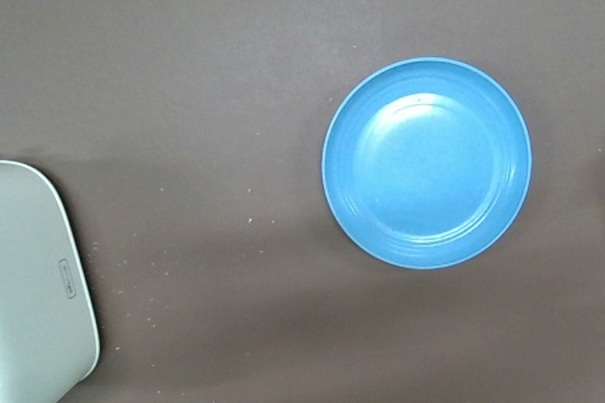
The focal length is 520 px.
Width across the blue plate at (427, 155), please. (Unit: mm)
198 mm.
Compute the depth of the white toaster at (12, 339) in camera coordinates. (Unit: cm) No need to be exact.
39 cm.
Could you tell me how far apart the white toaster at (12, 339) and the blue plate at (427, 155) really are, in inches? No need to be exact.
15 in.
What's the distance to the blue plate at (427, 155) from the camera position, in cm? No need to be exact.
50 cm.
